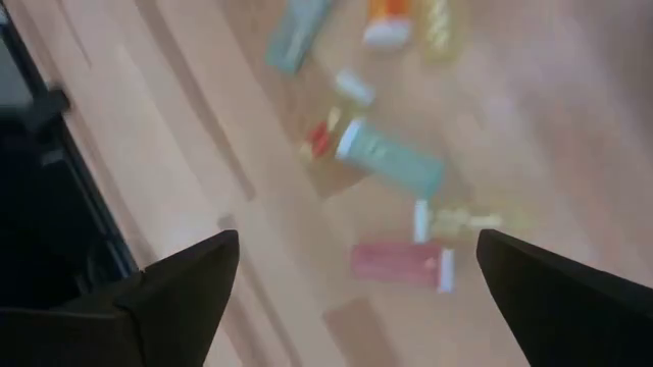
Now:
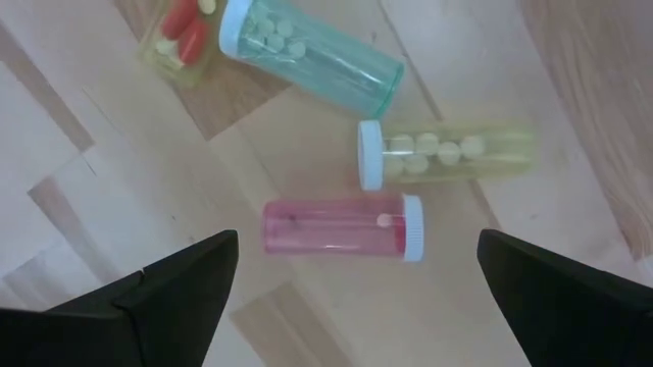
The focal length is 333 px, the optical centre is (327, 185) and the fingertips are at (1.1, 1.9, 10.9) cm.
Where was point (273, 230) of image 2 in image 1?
[356, 261]
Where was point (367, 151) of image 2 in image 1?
[418, 219]
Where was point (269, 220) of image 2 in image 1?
[354, 254]
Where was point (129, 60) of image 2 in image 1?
[285, 151]
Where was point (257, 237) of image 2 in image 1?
[346, 265]
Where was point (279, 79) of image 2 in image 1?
[368, 166]
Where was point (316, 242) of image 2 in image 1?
[384, 273]
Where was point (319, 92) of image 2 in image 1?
[391, 178]
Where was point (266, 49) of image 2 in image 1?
[363, 152]
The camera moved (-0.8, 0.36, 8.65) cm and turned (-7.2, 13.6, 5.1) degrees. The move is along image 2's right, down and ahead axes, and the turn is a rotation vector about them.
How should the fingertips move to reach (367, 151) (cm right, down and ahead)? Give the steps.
In image 1: (418, 219)
Lens distortion: small
With the camera's turn undone = (418, 219) rotated by (7.2, -13.6, -5.1) degrees = (337, 172)
Parallax in x = 337 − 367 = -30 px
Pixels from centre = 337 − 327 = 10 px
Depth = (focal length × move right − pixels from centre × move ahead) ÷ parallax = (333 × (-0.8) − 10 × 8.65) ÷ (-30) = (-266.4 − 86.5) ÷ (-30) = -352.9 ÷ (-30) = 11.8 cm
Right of the camera = (x − centre x) × depth ÷ focal length = (367 − 327) × 11.8 ÷ 333 = 1.4 cm
Down from the camera = (y − centre y) × depth ÷ focal length = (151 − 185) × 11.8 ÷ 333 = -1.2 cm
From the fingertips = (right, down, depth) − fingertips = (1.4, -1.2, 11.8) − (1.1, 1.9, 10.9) = (0.3, -3.1, 0.9) cm
Would closing now pinch that exact spot? no
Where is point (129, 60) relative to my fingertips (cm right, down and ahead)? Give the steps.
In image 1: (285, 151)
Lens distortion: small
With the camera's turn undone = (285, 151) rotated by (7.2, -13.6, -5.1) degrees = (194, 112)
Parallax in x = 194 − 129 = 65 px
Pixels from centre = 194 − 327 = -133 px
Depth = (focal length × move right − pixels from centre × move ahead) ÷ parallax = (333 × (-0.8) − (-133) × 8.65) ÷ 65 = (-266.4 − (-1150.45)) ÷ 65 = 884.05 ÷ 65 = 13.6 cm
Right of the camera = (x − centre x) × depth ÷ focal length = (129 − 327) × 13.6 ÷ 333 = -8.1 cm
Down from the camera = (y − centre y) × depth ÷ focal length = (60 − 185) × 13.6 ÷ 333 = -5.1 cm
From the fingertips = (right, down, depth) − fingertips = (-8.1, -5.1, 13.6) − (1.1, 1.9, 10.9) = (-9.2, -7.0, 2.7) cm
Would closing now pinch that exact spot? no
